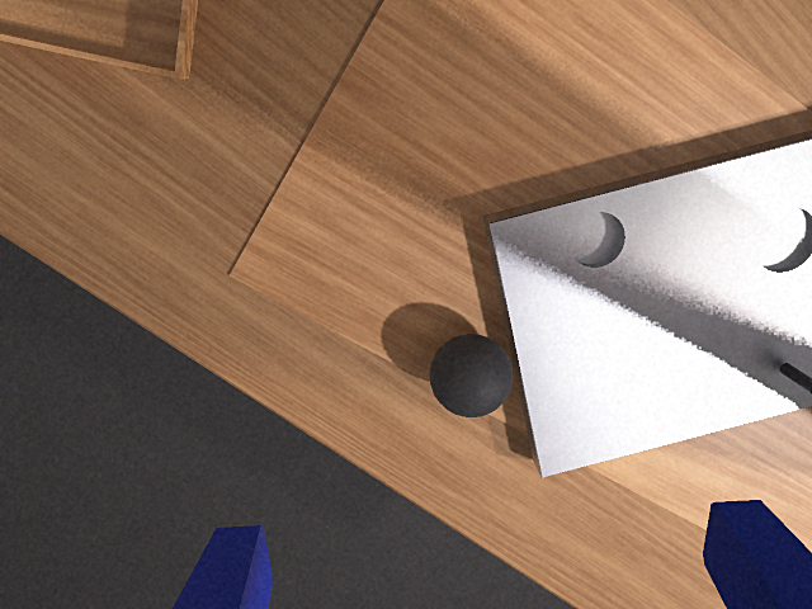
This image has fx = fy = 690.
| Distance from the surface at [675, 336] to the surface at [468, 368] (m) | 0.116 |
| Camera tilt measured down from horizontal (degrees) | 71 |
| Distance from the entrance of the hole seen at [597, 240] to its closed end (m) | 0.007 |
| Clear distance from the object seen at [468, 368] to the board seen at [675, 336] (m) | 0.005 |
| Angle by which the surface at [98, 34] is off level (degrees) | 0 |
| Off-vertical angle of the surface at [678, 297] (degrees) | 90 |
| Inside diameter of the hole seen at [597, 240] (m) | 0.028 |
